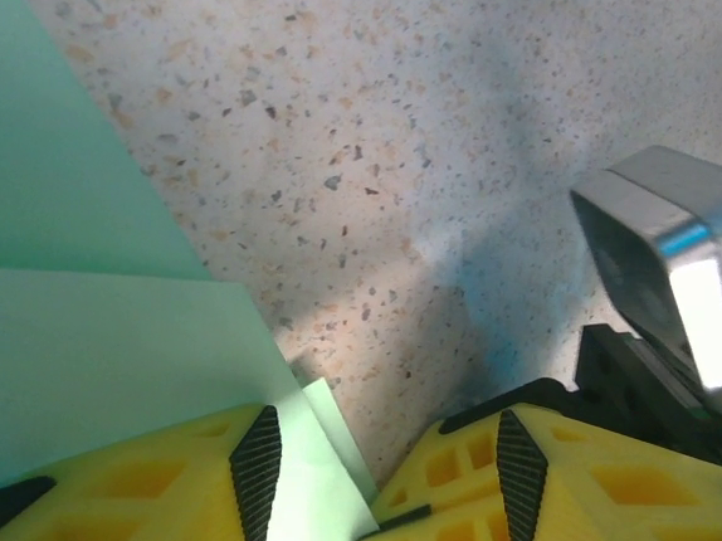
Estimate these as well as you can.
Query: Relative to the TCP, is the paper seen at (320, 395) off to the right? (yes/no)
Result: no
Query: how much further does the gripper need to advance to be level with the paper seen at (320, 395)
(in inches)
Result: Looks like 0.8 in.
